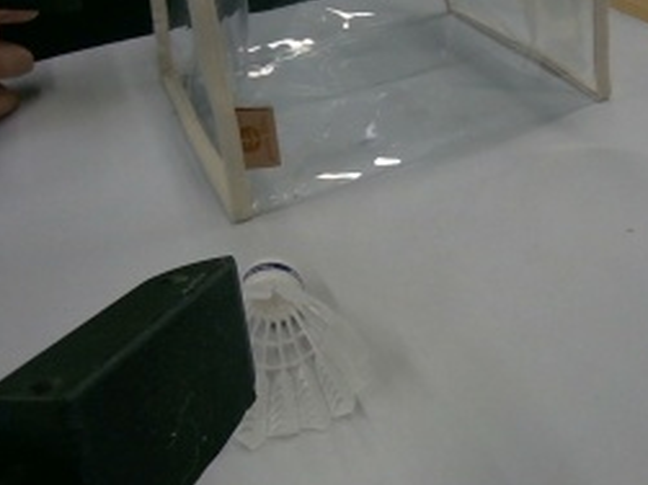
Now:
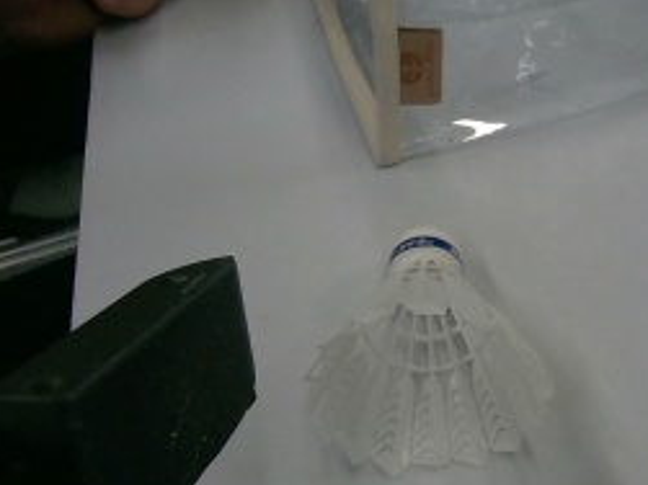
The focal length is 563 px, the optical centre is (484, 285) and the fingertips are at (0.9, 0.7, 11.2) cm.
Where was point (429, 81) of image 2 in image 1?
[267, 148]
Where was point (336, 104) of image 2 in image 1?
[194, 177]
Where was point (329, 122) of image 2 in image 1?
[187, 192]
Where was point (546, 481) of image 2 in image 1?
[377, 431]
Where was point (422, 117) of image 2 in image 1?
[268, 179]
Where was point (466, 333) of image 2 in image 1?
[309, 333]
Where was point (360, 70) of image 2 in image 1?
[213, 148]
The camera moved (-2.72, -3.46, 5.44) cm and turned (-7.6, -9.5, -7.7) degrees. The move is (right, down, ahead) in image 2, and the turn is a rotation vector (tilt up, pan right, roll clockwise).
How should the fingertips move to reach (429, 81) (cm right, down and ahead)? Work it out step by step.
Match in image 1: (267, 148)
Lens distortion: small
Without the rotation = (267, 148) rotated by (7.6, 9.5, 7.7) degrees = (386, 52)
Parallax in x = 386 − 429 = -43 px
Pixels from centre = 386 − 484 = -98 px
Depth = (focal length × move right − pixels from centre × move ahead) ÷ parallax = (563 × (-2.72) − (-98) × 5.44) ÷ (-43) = (-1531.36 − (-533.12)) ÷ (-43) = -998.24 ÷ (-43) = 23.2 cm
Right of the camera = (x − centre x) × depth ÷ focal length = (429 − 484) × 23.2 ÷ 563 = -2.3 cm
Down from the camera = (y − centre y) × depth ÷ focal length = (81 − 285) × 23.2 ÷ 563 = -8.4 cm
Offset = (right, down, depth) − fingertips = (-2.3, -8.4, 23.2) − (0.9, 0.7, 11.2) = (-3.2, -9.1, 12.0) cm
Between the fingers? no
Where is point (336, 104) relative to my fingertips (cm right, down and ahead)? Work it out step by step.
Match in image 1: (194, 177)
Lens distortion: small
Without the rotation = (194, 177) rotated by (7.6, 9.5, 7.7) degrees = (316, 76)
Parallax in y = 76 − 104 = -28 px
Pixels from centre = 76 − 285 = -209 px
Depth = (focal length × move down − pixels from centre × move ahead) ÷ parallax = (563 × (-3.46) − (-209) × 5.44) ÷ (-28) = (-1947.98 − (-1136.96)) ÷ (-28) = -811.02 ÷ (-28) = 29.0 cm
Right of the camera = (x − centre x) × depth ÷ focal length = (336 − 484) × 29.0 ÷ 563 = -7.6 cm
Down from the camera = (y − centre y) × depth ÷ focal length = (104 − 285) × 29.0 ÷ 563 = -9.3 cm
Offset = (right, down, depth) − fingertips = (-7.6, -9.3, 29.0) − (0.9, 0.7, 11.2) = (-8.5, -10.0, 17.8) cm
Between the fingers? no
